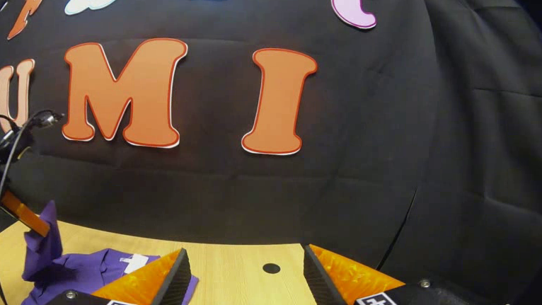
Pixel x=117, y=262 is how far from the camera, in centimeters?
44.8 cm.

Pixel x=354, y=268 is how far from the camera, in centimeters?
10.6 cm.

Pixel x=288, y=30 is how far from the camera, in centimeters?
49.5 cm.

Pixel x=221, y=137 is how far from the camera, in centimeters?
55.8 cm.

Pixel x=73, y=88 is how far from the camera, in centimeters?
39.8 cm.

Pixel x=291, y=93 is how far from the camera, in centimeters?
55.4 cm.

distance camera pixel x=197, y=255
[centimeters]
60.3 cm.

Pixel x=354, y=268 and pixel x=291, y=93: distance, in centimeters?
50.7 cm.

